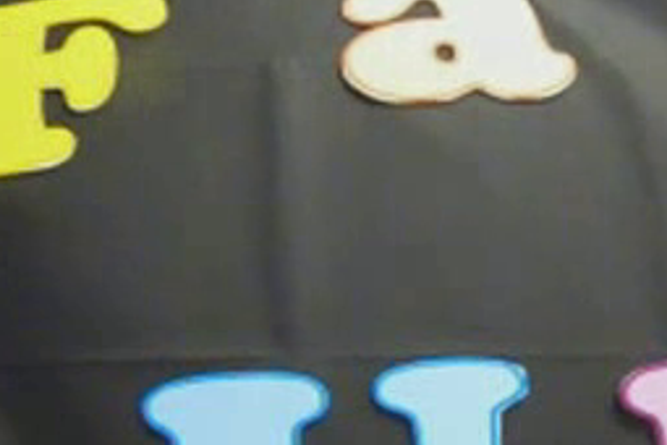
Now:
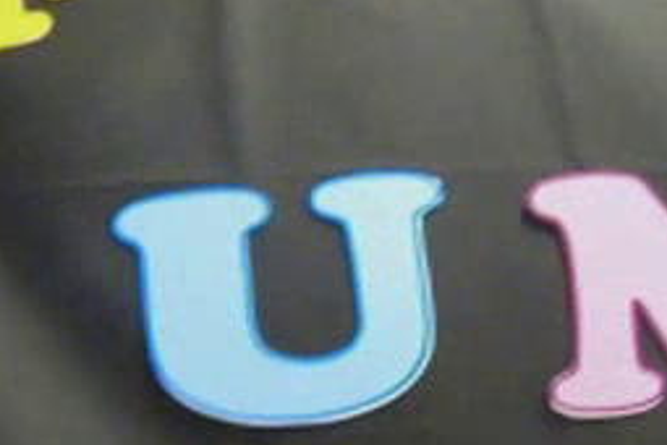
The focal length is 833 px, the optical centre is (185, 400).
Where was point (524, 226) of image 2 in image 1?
[613, 418]
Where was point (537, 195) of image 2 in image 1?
[632, 385]
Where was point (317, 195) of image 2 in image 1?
[383, 382]
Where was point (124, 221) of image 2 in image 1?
[157, 404]
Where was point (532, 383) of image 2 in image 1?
out of view
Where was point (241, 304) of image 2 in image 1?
out of view
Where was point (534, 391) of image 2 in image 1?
out of view
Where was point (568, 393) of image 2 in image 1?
out of view
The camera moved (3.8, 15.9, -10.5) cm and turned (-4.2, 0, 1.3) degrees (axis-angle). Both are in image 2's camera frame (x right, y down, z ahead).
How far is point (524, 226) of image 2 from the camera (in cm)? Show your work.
Same point in image 1: (613, 418)
Lens distortion: too large to triangulate
Depth by eye ≈ 77.9 cm
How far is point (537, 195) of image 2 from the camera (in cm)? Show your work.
Same point in image 1: (632, 385)
Lens distortion: too large to triangulate
Depth by eye ≈ 77.9 cm
